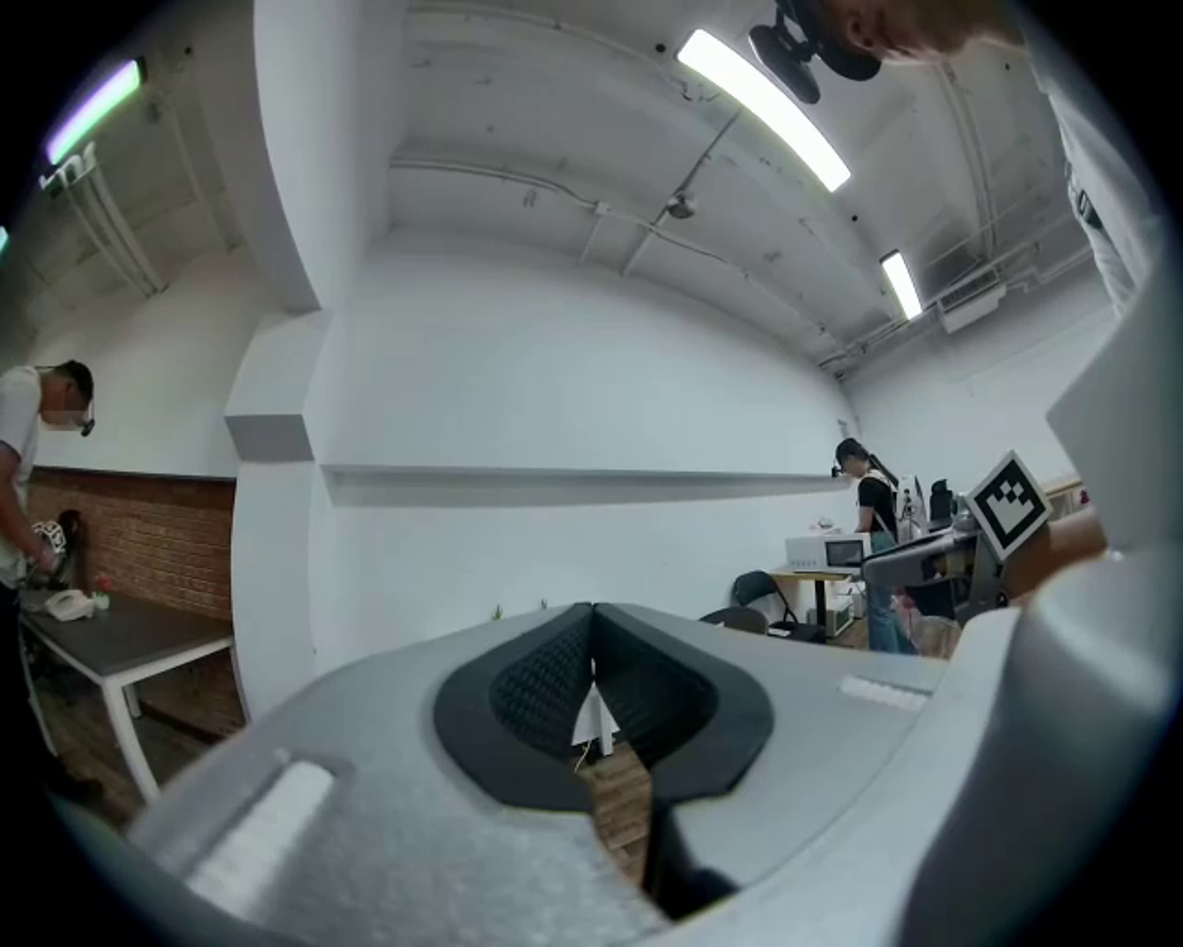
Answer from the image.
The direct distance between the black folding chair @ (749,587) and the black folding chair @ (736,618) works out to 41 cm.
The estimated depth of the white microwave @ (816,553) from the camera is 158 cm.
